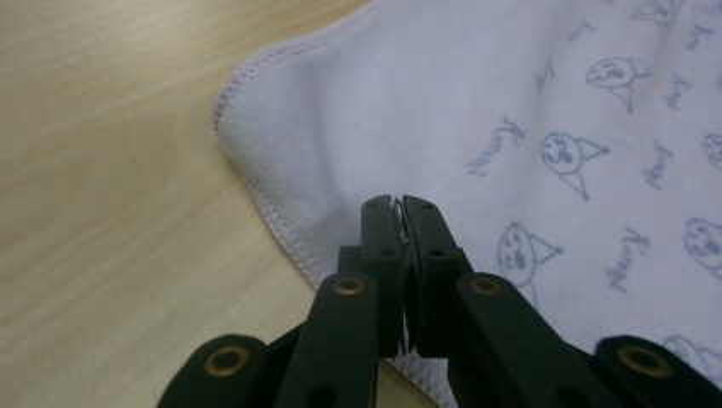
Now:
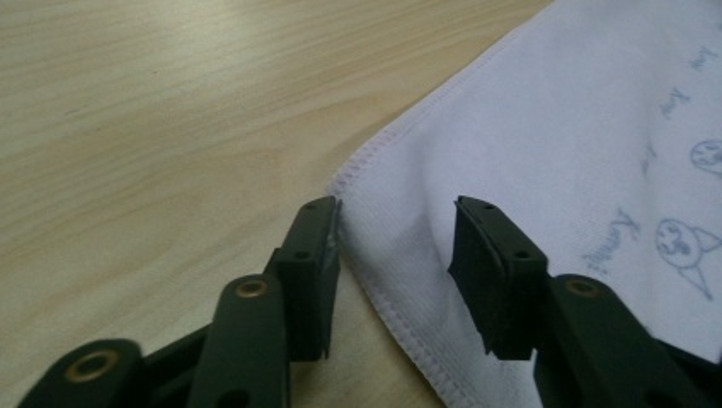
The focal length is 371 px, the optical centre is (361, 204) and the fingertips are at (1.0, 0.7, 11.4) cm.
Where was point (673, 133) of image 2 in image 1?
[575, 58]
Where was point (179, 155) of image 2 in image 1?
[62, 128]
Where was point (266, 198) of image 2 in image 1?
[158, 163]
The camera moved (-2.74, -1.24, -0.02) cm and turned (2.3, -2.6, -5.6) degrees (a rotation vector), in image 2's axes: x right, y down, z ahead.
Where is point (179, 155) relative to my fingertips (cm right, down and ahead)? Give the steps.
In image 1: (62, 128)
Lens distortion: small
With the camera's turn undone = (62, 128) rotated by (-2.3, 2.6, 5.6) degrees = (99, 119)
Parallax in x = 99 - 179 = -80 px
Pixels from centre = 99 - 361 = -262 px
Depth = (focal length * move right - pixels from centre * move ahead) / parallax = (371 * (-2.74) - (-262) * (-0.02)) / (-80) = (-1016.54 - 5.24) / (-80) = -1021.78 / (-80) = 12.8 cm
Right of the camera = (x - centre x) * depth / focal length = (179 - 361) * 12.8 / 371 = -6.3 cm
Down from the camera = (y - centre y) * depth / focal length = (155 - 204) * 12.8 / 371 = -1.7 cm
From the fingertips = (right, down, depth) - fingertips = (-6.3, -1.7, 12.8) - (1.0, 0.7, 11.4) = (-7.3, -2.4, 1.4) cm
Would the fingertips close on that exact spot? no
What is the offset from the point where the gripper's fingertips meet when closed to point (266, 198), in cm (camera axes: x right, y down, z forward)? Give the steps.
In image 1: (158, 163)
Lens distortion: small
With the camera's turn undone = (158, 163) rotated by (-2.3, 2.6, 5.6) degrees = (184, 161)
Parallax in x = 184 - 266 = -82 px
Pixels from centre = 184 - 361 = -177 px
Depth = (focal length * move right - pixels from centre * move ahead) / parallax = (371 * (-2.74) - (-177) * (-0.02)) / (-82) = (-1016.54 - 3.54) / (-82) = -1020.08 / (-82) = 12.4 cm
Right of the camera = (x - centre x) * depth / focal length = (266 - 361) * 12.4 / 371 = -3.2 cm
Down from the camera = (y - centre y) * depth / focal length = (198 - 204) * 12.4 / 371 = -0.2 cm
From the fingertips = (right, down, depth) - fingertips = (-3.2, -0.2, 12.4) - (1.0, 0.7, 11.4) = (-4.2, -0.9, 1.0) cm
Would the fingertips close on that exact spot? maybe
